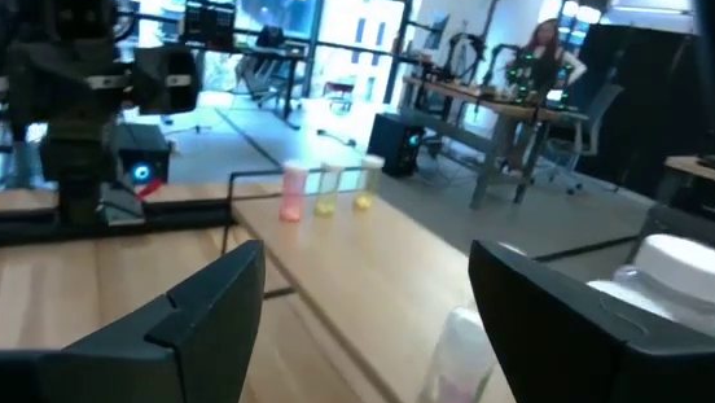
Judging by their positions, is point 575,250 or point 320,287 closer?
point 320,287

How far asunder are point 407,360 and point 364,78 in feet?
17.168

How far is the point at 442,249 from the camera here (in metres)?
0.462

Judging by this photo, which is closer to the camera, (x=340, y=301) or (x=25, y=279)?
(x=340, y=301)

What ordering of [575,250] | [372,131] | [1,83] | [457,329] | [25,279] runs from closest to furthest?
[457,329]
[1,83]
[25,279]
[575,250]
[372,131]

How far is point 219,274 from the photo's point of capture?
82 mm

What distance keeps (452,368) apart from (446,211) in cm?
296.1

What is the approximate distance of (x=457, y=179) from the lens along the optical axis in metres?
3.929

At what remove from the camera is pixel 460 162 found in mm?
3721

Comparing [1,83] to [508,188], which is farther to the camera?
[508,188]

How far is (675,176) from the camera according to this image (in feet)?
8.183

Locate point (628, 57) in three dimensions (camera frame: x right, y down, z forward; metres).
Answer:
(2.595, -1.378, 4.067)

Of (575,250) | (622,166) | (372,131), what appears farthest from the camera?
(622,166)

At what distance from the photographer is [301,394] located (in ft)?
1.396

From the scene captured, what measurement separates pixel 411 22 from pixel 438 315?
4738 millimetres

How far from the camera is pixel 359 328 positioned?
31.4 centimetres

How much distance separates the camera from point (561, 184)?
4.414 meters

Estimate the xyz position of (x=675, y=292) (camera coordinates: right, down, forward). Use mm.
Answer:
(180, 51, 246)

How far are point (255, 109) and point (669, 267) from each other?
4.834 metres

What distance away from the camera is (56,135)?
0.513 metres

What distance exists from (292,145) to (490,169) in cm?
169.1

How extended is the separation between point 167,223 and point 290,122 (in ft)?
13.111

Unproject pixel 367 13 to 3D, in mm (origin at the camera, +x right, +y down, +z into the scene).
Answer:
(116, -2291, 5063)
